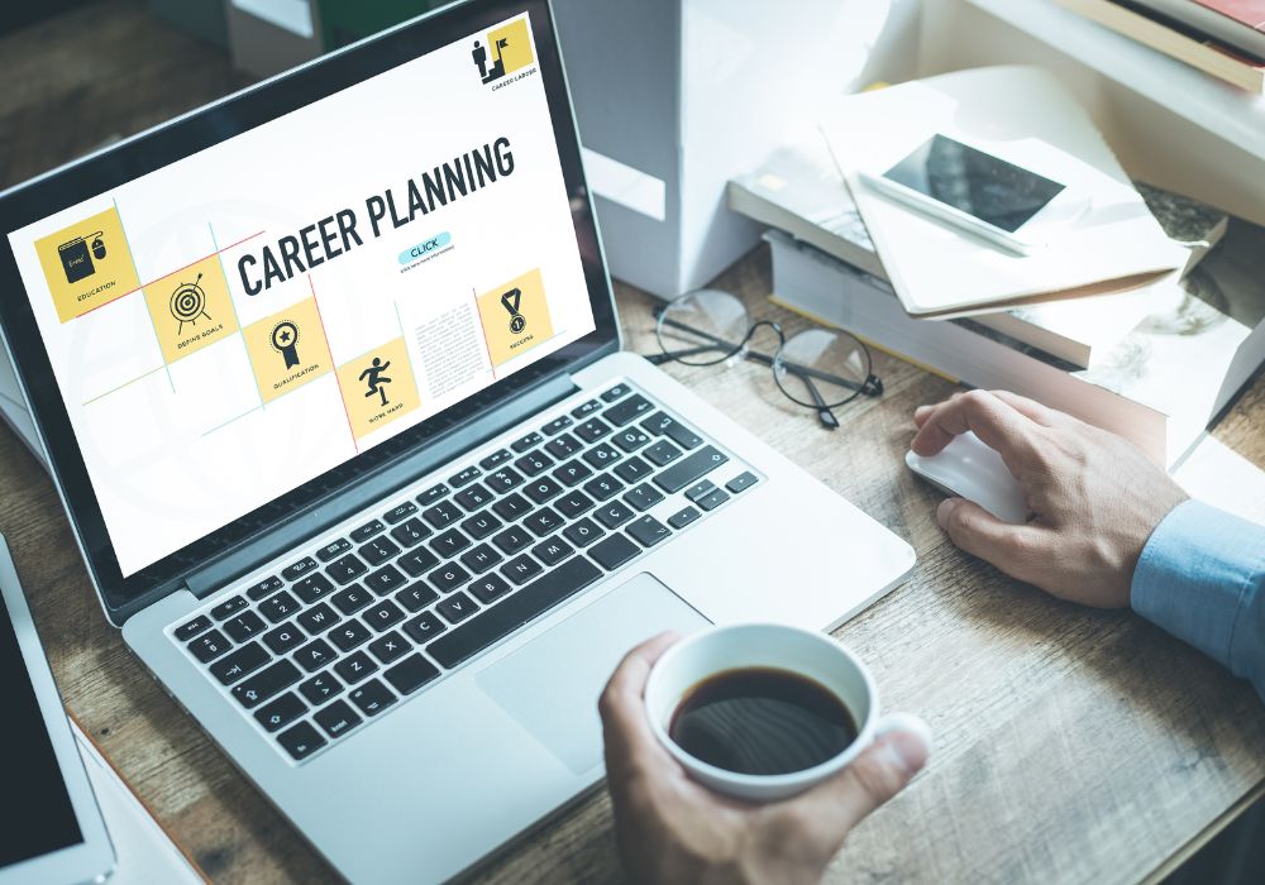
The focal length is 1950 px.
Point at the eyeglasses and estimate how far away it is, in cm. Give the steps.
Position in the image: (793, 362)
Opposite edges: (654, 311), (882, 390)
Size in pixels = sqrt((882 - 654)^2 + (390 - 311)^2) = 241 px
Physical size ≈ 12.8 cm
Depth = focal length * physical size / size in pixels = 1950 * 12.8 / 241 = 103.6 cm
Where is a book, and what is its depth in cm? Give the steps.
Position in the image: (844, 238)
Opposite edges: (726, 192), (1185, 272)
Size in pixels = sqrt((1185 - 726)^2 + (272 - 192)^2) = 466 px
Physical size ≈ 24.4 cm
Depth = focal length * physical size / size in pixels = 1950 * 24.4 / 466 = 102.1 cm
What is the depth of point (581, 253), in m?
0.96
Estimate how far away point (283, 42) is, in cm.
121.2
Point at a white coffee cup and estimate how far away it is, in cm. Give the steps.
Position in the image: (772, 656)
Opposite edges: (645, 689), (876, 704)
Size in pixels = sqrt((876 - 645)^2 + (704 - 689)^2) = 231 px
Physical size ≈ 9.1 cm
Depth = focal length * physical size / size in pixels = 1950 * 9.1 / 231 = 76.8 cm
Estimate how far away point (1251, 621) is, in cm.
84.4
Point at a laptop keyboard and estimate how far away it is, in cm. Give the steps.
Position in the image: (456, 567)
Opposite edges: (223, 688), (703, 440)
Size in pixels = sqrt((703 - 223)^2 + (688 - 440)^2) = 540 px
Physical size ≈ 24.8 cm
Depth = focal length * physical size / size in pixels = 1950 * 24.8 / 540 = 89.6 cm
